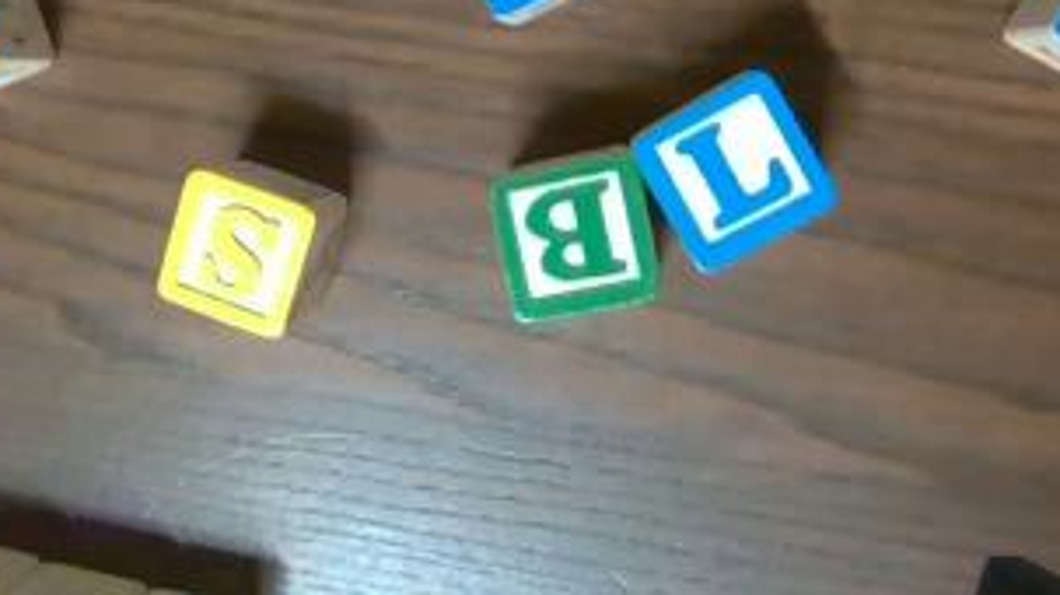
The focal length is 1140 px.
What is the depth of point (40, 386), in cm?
29.3
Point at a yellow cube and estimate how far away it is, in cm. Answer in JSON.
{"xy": [257, 218], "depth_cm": 24.2}
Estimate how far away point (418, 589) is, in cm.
28.1
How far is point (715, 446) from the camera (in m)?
0.260
